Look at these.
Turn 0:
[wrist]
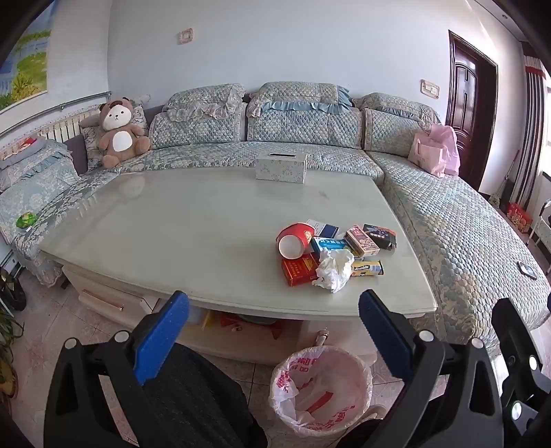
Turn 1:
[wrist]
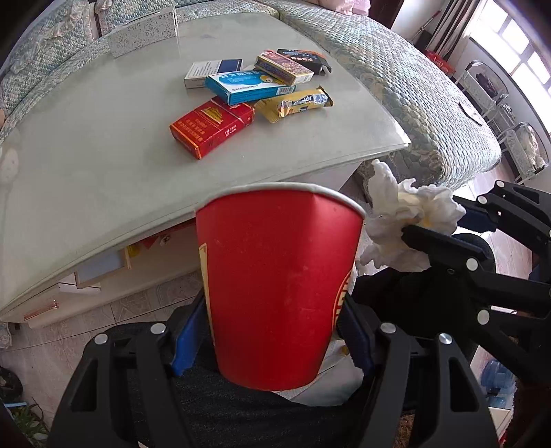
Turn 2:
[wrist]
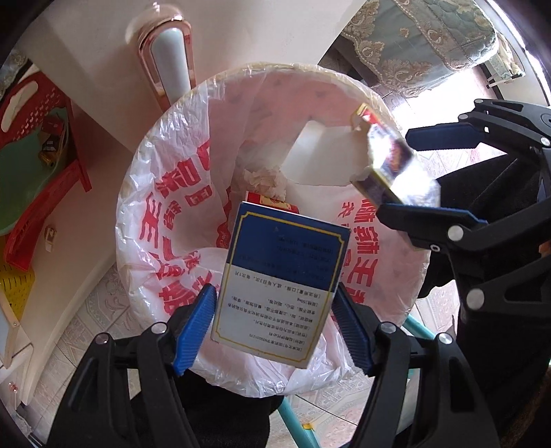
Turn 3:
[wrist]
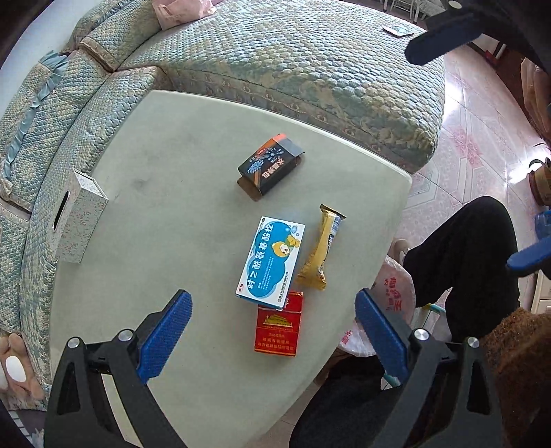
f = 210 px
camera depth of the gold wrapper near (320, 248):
25.9 cm
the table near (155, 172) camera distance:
36.0 cm
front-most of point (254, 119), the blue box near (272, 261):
The blue box near (272, 261)
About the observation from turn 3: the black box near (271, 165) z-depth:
29.3 cm
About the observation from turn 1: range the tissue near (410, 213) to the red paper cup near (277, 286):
8.0 cm
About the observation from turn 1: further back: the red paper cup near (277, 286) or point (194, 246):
Point (194, 246)
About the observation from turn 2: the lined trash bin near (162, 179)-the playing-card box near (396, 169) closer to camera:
The playing-card box
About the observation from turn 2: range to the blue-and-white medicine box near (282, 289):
10.6 cm
